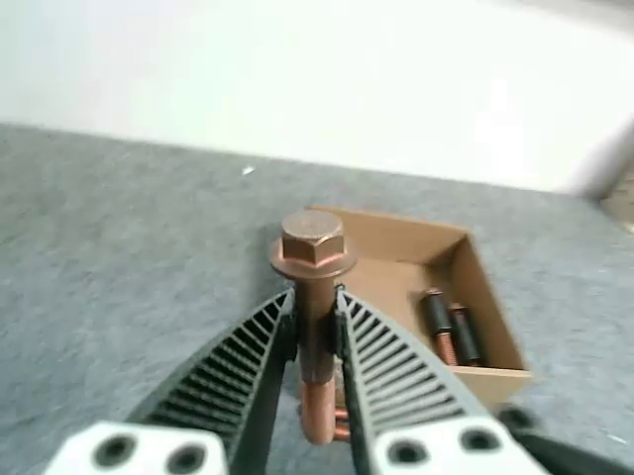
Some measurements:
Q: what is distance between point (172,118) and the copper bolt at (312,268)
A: 16.0 in
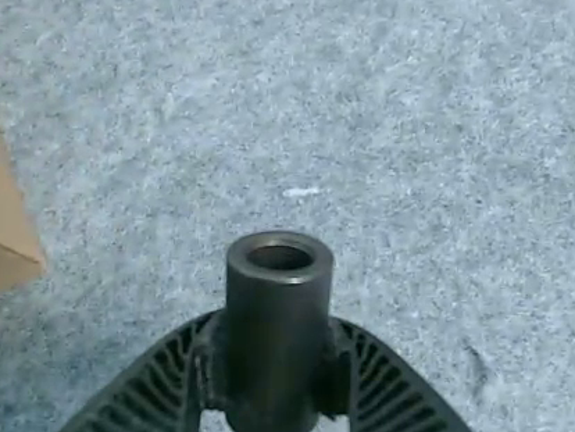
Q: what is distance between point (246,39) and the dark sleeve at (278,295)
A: 6.7 in
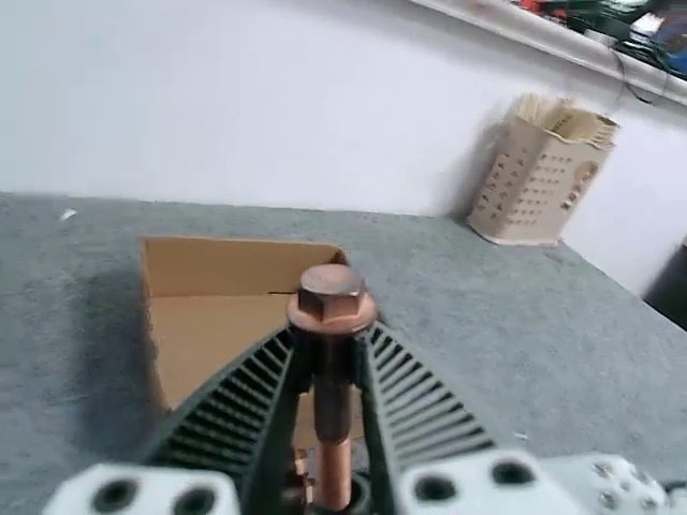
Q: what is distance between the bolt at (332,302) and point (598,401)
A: 15.8 in
